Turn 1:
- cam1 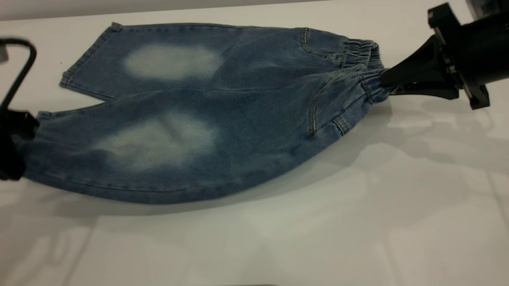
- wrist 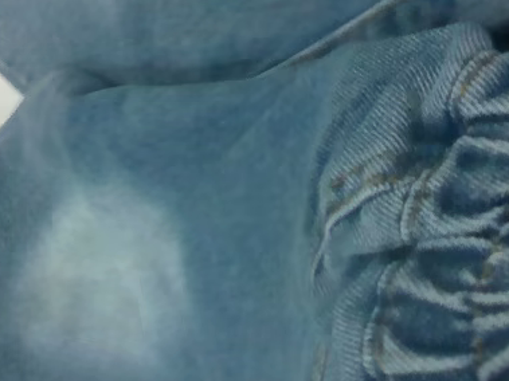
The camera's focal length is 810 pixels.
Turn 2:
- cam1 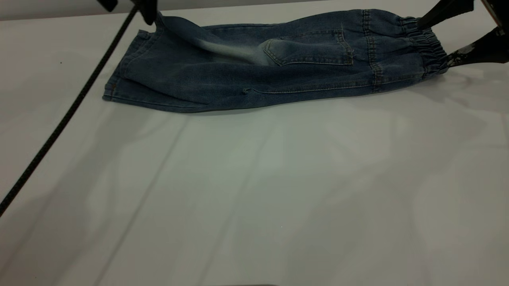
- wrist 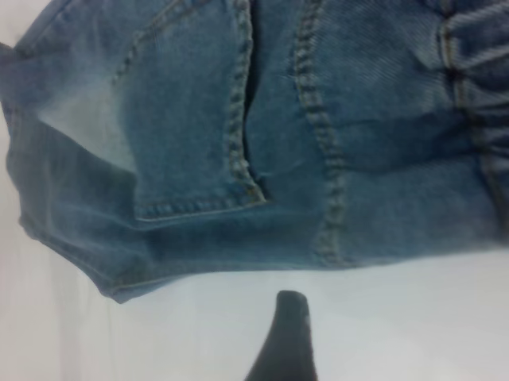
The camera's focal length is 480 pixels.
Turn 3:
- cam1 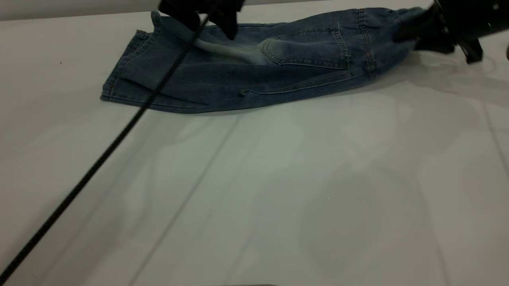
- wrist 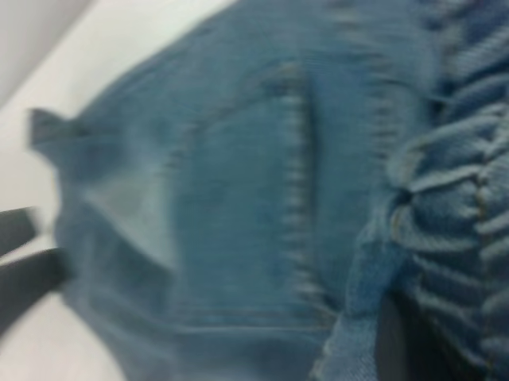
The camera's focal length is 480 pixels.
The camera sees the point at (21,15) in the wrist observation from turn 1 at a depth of forty-seven centimetres.
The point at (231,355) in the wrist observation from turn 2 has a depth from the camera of thirty-two centimetres.
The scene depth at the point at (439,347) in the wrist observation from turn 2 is twenty-one centimetres.
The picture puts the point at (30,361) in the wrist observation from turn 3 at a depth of sixty-two centimetres.
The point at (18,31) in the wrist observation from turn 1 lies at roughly forty-eight centimetres from the camera.
